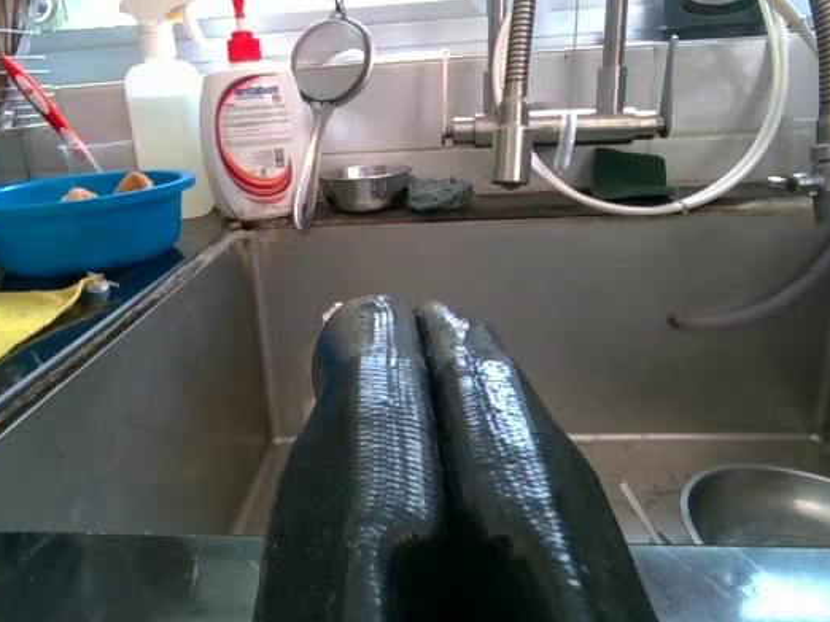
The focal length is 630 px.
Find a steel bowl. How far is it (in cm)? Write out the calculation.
Position in the image: (355, 188)
Opposite edges: (321, 189), (404, 189)
Span in pixels = 404 − 321 = 83 px
Physical span ≈ 7.5 cm
Distance from the camera = focal length × physical span / span in pixels = 630 × 7.5 / 83 = 56.9 cm
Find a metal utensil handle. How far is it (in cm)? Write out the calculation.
Position in the image: (306, 193)
Opposite edges: (298, 229), (322, 104)
Span in pixels = √((322 − 298)² + (229 − 104)²) = 127 px
Physical span ≈ 11.7 cm
Distance from the camera = focal length × physical span / span in pixels = 630 × 11.7 / 127 = 58.0 cm
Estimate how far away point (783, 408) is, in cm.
57.8
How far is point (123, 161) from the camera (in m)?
0.605
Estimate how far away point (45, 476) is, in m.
0.272
